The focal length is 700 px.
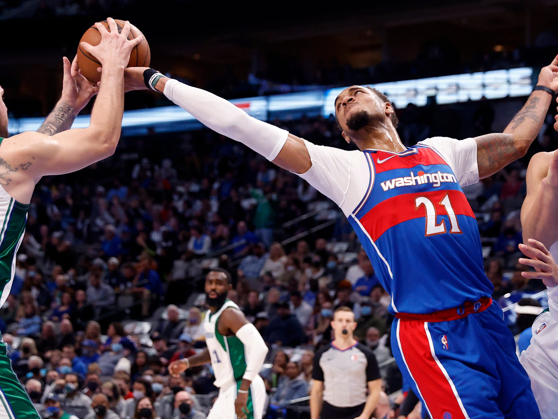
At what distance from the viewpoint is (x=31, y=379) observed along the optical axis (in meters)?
11.5

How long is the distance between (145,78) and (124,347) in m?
9.66

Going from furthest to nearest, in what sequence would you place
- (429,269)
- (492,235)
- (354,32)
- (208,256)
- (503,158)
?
1. (354,32)
2. (208,256)
3. (492,235)
4. (503,158)
5. (429,269)

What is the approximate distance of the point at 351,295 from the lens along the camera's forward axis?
38.5 ft

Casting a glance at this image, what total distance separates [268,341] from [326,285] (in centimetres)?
193

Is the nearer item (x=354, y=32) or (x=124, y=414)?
(x=124, y=414)

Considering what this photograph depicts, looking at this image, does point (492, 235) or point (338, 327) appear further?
point (492, 235)

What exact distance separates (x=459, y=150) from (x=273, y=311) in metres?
9.01

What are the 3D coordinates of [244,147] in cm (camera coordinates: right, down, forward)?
(-109, -196, 2215)

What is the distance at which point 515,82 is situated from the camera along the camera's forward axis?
17.6 meters

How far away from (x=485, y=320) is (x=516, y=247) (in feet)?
29.9

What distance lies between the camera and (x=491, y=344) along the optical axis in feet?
11.2

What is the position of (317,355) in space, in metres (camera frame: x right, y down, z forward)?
(0.45, 1.69, 8.12)

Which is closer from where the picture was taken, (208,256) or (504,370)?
(504,370)

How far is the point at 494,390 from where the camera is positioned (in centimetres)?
334

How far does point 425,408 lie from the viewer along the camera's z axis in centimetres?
347

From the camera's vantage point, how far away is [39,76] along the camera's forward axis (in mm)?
29185

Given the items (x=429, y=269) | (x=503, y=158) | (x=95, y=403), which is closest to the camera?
(x=429, y=269)

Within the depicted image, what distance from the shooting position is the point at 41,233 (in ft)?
65.0

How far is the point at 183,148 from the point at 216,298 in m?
16.6

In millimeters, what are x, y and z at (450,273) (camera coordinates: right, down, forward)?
(842, 315, 3409)

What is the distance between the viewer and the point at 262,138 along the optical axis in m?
3.60

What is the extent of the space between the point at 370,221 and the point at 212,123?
96cm
